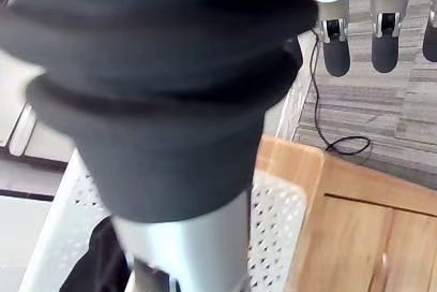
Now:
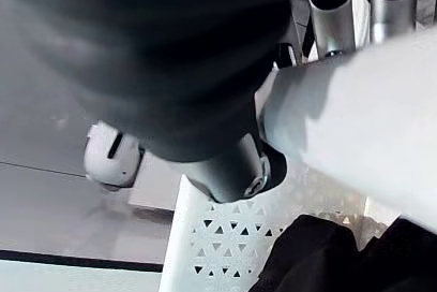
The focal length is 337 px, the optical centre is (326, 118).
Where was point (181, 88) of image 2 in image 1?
on the gripper
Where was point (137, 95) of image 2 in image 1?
on the gripper
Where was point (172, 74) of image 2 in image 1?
on the gripper
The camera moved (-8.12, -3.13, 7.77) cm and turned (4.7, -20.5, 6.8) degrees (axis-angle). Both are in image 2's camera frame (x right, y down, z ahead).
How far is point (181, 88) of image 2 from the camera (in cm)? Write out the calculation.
In image 1: it moves with the camera, so can't triangulate
Estimated depth ≈ 6.6 cm
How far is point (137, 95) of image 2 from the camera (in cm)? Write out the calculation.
In image 1: it moves with the camera, so can't triangulate
Estimated depth ≈ 6.4 cm
